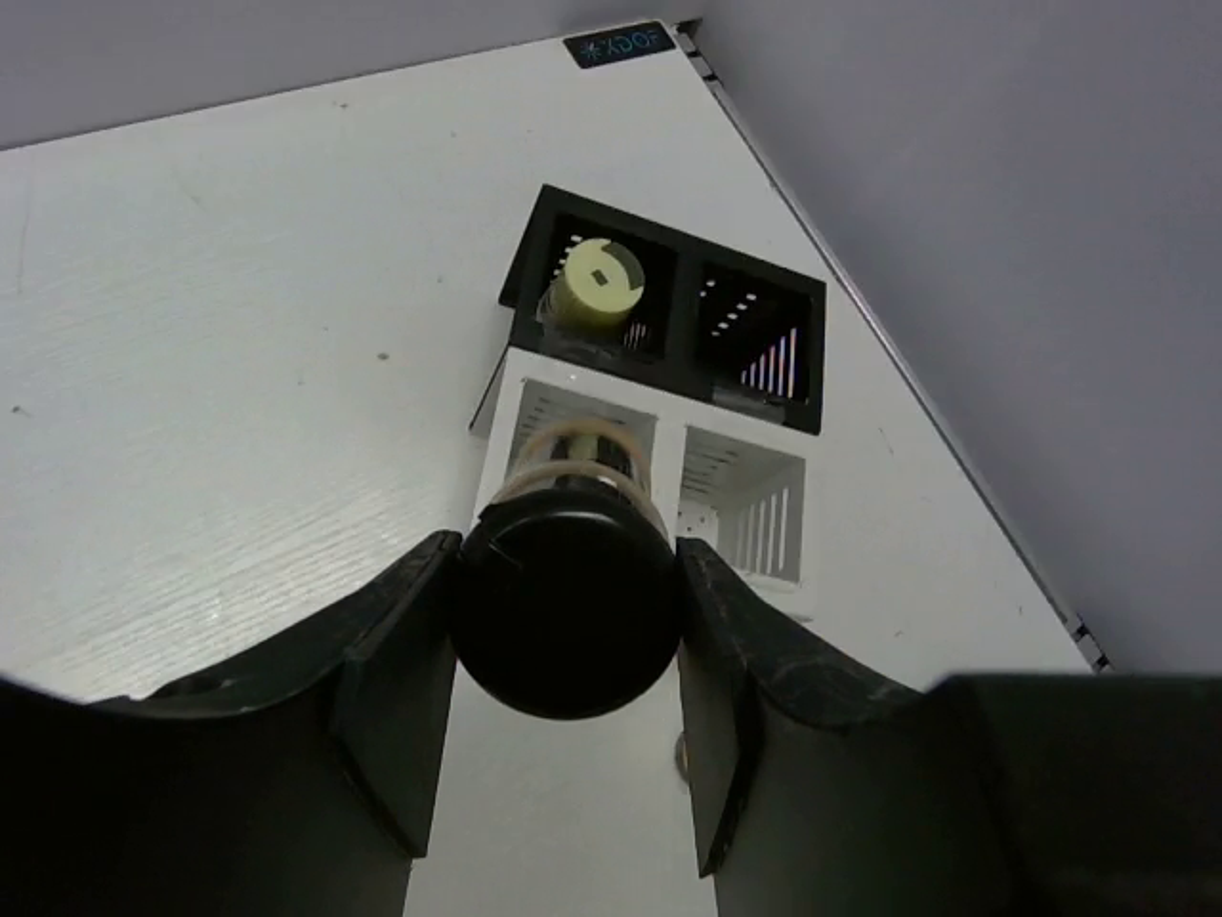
**Question:** open gripper how much for the black cap @ (566, 610)? Report lengths in meters. Round it.
**Answer:** 0.04 metres, roughly.

**Question:** What's the distance from my viewpoint to the black cap @ (566, 610)? Report lengths in meters. Round it.
**Answer:** Approximately 0.13 metres.

